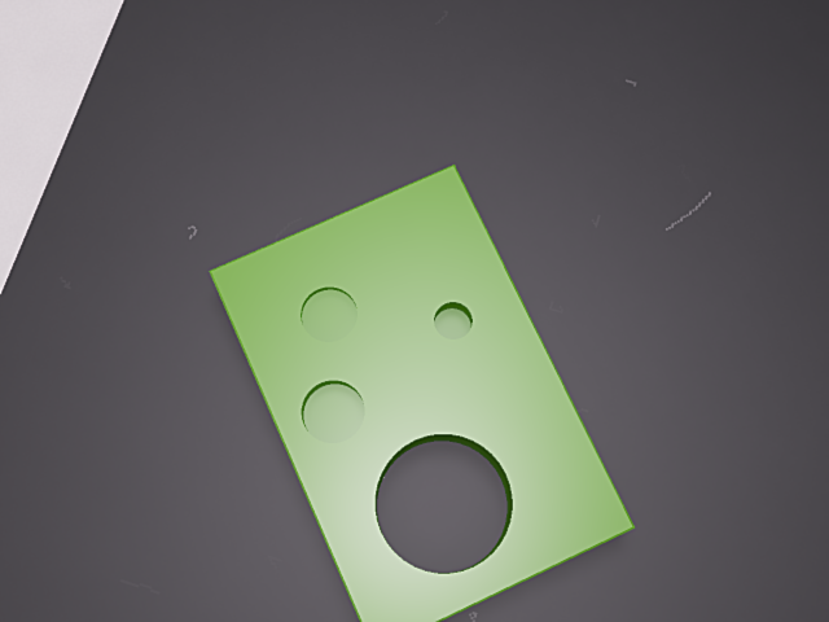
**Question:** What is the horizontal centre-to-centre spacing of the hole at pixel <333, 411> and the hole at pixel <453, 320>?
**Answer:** 1.5in

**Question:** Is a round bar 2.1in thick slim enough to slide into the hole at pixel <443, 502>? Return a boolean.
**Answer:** false

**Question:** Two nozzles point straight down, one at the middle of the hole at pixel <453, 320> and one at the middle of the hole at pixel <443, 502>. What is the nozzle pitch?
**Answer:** 1.8in

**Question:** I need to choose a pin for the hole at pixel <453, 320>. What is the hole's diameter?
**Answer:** 0.4in

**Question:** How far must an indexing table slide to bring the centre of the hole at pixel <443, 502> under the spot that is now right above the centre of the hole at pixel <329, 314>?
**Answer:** 2.2in

